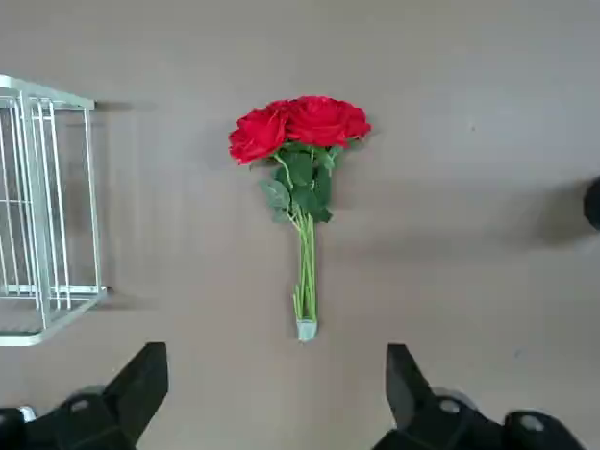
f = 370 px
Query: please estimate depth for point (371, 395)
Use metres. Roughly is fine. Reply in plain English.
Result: The camera sees point (371, 395) at a depth of 0.66 m.
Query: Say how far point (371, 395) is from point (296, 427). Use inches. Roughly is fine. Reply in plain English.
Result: A straight line from point (371, 395) to point (296, 427) would be 6 in long.
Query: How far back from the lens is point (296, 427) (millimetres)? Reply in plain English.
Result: Measured from the camera, point (296, 427) is 670 mm away.
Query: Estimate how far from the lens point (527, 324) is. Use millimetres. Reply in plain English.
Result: In this image, the depth of point (527, 324) is roughly 642 mm.
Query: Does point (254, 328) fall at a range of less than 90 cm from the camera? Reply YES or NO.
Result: YES
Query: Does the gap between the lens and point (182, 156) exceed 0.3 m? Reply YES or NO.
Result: YES
